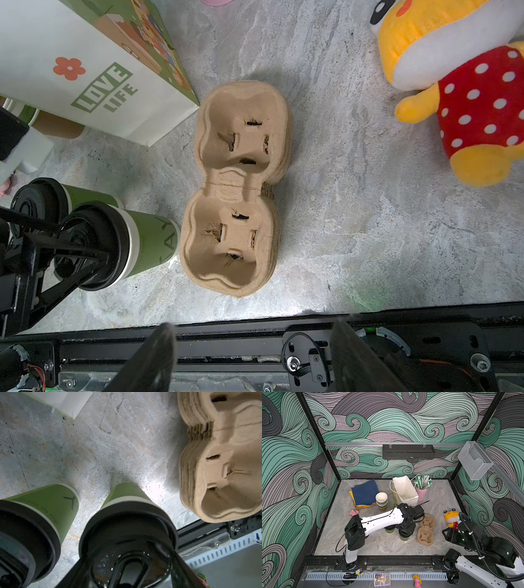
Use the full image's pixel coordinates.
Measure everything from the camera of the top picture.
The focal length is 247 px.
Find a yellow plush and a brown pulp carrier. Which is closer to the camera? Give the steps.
Yellow plush: pixel (479, 86), depth ~ 21.1 cm
Brown pulp carrier: pixel (232, 187), depth ~ 26.2 cm
Compare the depths: 21.1 < 26.2
Answer: yellow plush
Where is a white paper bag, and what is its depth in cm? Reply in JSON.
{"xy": [62, 56], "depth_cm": 22.8}
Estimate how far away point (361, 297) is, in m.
0.282
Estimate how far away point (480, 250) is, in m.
0.249
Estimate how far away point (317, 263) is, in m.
0.301
